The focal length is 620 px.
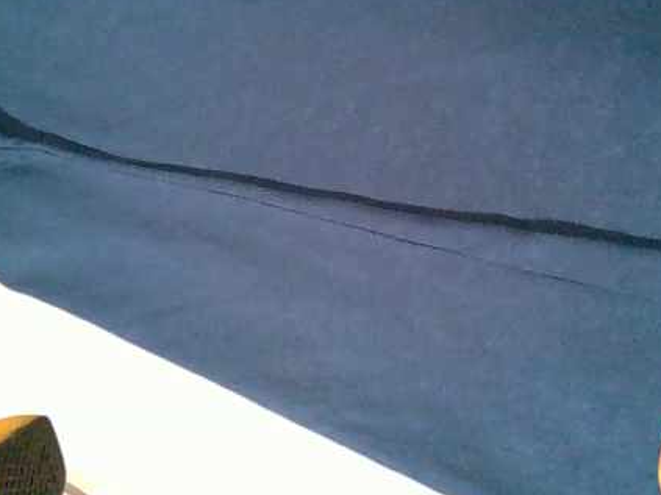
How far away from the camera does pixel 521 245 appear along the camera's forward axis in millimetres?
217

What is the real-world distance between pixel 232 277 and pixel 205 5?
0.413 ft

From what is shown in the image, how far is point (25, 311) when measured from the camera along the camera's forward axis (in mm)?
367

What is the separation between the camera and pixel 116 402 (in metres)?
0.335

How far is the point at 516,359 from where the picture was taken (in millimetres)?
224

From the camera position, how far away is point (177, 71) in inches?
11.50

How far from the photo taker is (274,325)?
278mm

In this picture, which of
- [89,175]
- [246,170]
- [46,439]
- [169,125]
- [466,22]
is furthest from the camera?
[89,175]

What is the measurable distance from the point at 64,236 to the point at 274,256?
14.0 cm

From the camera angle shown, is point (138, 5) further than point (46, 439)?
Yes

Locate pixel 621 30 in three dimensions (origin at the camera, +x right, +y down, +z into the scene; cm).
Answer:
(9.6, -7.1, 19.4)

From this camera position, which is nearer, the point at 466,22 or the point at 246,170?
the point at 466,22

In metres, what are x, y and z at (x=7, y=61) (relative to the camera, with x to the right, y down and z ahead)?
(-0.183, -0.105, 0.348)

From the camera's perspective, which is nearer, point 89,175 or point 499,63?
point 499,63

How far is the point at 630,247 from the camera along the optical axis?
199mm

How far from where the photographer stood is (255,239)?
0.278 m

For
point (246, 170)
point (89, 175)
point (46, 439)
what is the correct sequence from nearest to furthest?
1. point (46, 439)
2. point (246, 170)
3. point (89, 175)

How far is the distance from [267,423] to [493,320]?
119 mm

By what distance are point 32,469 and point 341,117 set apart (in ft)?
0.614

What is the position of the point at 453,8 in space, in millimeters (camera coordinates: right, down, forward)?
(46, -89, 222)

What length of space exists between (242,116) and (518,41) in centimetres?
12.4

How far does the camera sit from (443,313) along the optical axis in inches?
9.30

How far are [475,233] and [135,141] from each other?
180mm
